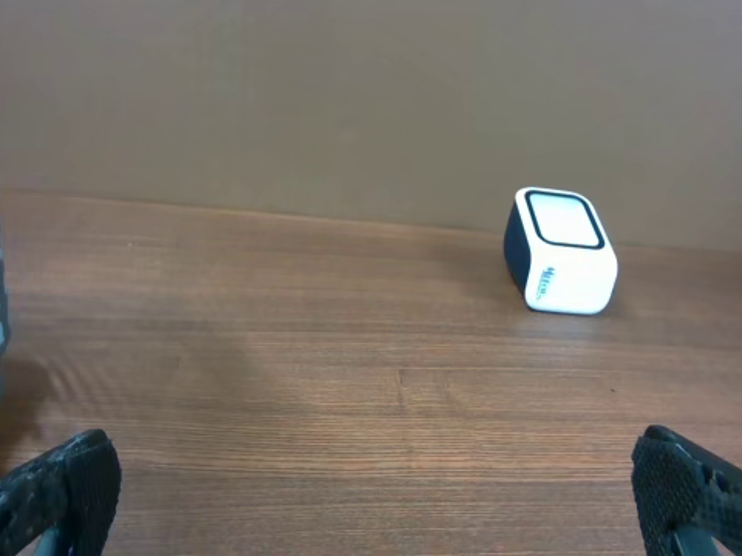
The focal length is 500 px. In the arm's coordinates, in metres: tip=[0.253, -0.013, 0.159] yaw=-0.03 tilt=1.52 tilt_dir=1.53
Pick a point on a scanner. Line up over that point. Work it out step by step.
Scanner: pixel (560, 254)
Going straight down, the gripper lands: below the image
Gap right in the image ≈ 0.190 m
Gap up in the image ≈ 0.365 m
Image right, in the arm's axes = (cos(yaw), sin(yaw)) = (cos(-0.03), sin(-0.03)) = (1.000, -0.030)
Image up, in the arm's axes = (-sin(yaw), cos(yaw)) = (0.030, 1.000)
Move = gap right × image right + gap up × image up = 0.190 × (1.000, -0.030) + 0.365 × (0.030, 1.000) = (0.201, 0.359) m
Goal = tip + move = (0.253, -0.013) + (0.201, 0.359) = (0.454, 0.346) m
Length of the move = √(0.201² + 0.359²) = 0.411 m
Lined up already (within 0.02 m)? 0.411 ≥ 0.02, so no
